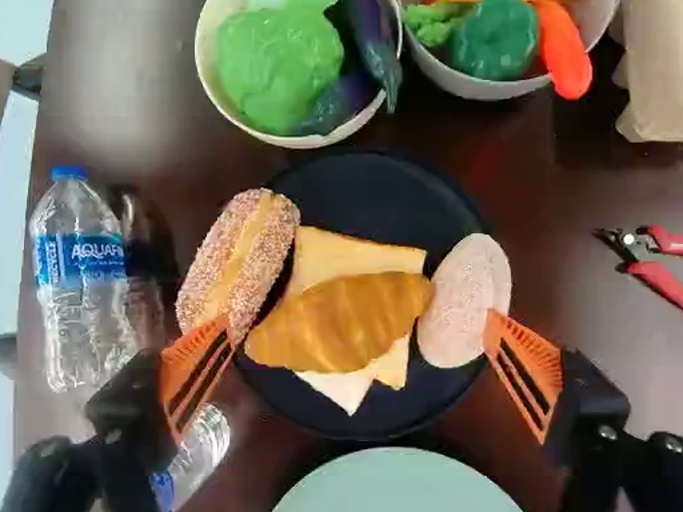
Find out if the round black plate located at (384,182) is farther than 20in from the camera no
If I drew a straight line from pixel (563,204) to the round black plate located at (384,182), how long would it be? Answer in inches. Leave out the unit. 6.4
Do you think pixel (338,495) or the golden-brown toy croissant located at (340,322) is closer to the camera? golden-brown toy croissant located at (340,322)
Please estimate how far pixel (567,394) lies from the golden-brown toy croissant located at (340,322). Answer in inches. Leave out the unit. 5.2
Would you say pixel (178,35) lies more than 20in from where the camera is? no
